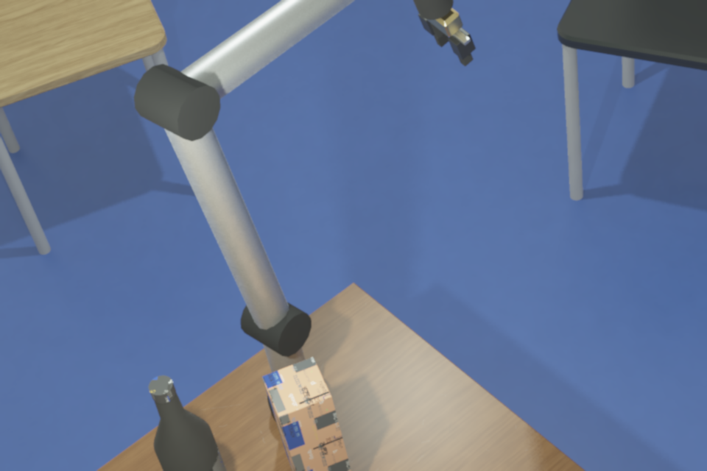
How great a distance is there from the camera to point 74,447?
9.230 ft

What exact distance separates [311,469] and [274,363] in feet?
0.536

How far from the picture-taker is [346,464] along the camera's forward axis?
1.862 metres

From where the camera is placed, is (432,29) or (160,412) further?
(432,29)

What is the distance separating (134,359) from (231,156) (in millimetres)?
613

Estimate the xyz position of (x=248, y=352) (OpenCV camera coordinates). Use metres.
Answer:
(-0.217, 0.241, 2.915)

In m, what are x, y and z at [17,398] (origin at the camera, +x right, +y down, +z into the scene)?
(-0.696, 0.338, 2.921)

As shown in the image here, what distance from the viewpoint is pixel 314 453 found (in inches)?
71.74

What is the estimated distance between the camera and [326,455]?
1834mm

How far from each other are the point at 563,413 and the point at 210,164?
1.290 m

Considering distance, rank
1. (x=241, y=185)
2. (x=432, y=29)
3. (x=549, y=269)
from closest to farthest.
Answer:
(x=432, y=29) < (x=549, y=269) < (x=241, y=185)

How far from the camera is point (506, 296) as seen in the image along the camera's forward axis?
2.915 metres

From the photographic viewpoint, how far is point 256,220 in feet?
10.412

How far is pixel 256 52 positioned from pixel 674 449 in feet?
4.487

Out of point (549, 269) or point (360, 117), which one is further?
point (360, 117)

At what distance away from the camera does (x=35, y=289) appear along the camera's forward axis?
3.128 meters

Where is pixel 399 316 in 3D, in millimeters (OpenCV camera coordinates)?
(95, 168, 2920)

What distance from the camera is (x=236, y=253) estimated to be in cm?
173.7

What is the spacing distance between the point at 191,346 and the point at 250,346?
0.125 meters

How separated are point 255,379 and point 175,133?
2.057ft

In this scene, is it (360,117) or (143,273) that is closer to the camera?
(143,273)

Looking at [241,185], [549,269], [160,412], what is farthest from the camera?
[241,185]

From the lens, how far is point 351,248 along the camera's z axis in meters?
3.072
